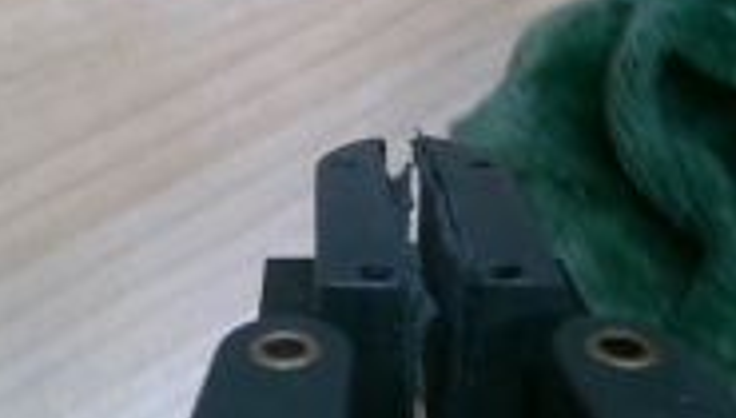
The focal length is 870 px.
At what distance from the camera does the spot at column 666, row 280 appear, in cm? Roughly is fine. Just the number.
15
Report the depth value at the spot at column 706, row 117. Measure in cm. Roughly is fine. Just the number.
14
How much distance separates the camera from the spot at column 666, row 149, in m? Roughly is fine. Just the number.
0.14
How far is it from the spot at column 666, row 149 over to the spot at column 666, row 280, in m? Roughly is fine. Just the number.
0.02
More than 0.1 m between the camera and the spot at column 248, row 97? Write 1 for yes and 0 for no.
1
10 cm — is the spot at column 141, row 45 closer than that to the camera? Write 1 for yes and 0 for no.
0
